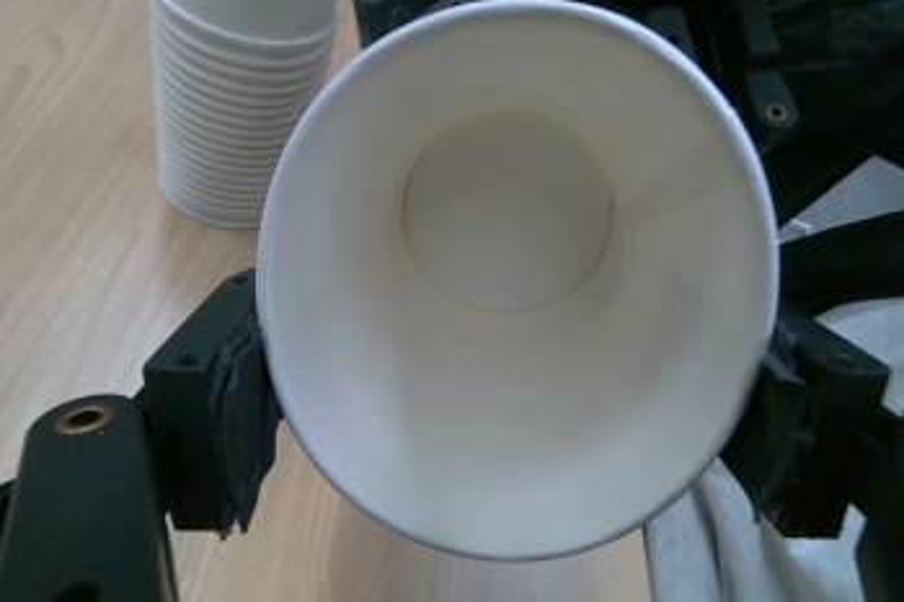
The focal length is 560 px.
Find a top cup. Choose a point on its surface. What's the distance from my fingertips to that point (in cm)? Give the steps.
Where the fingertips would meet: pixel (473, 302), depth ≈ 11.2 cm
Top cup: pixel (264, 14), depth ≈ 20.1 cm
Forward = object depth - fingertip depth = 20.1 - 11.2 = 8.9 cm
Right of the fingertips ≈ -6.7 cm
Down from the fingertips ≈ -10.2 cm
Straight-line distance = sqrt(forward^2 + right^2 + down^2) = sqrt(8.9^2 + (-6.7)^2 + (-10.2)^2) = 15.1 cm
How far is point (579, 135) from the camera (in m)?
0.11
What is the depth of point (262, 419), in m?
0.09
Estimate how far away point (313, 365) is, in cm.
8.7
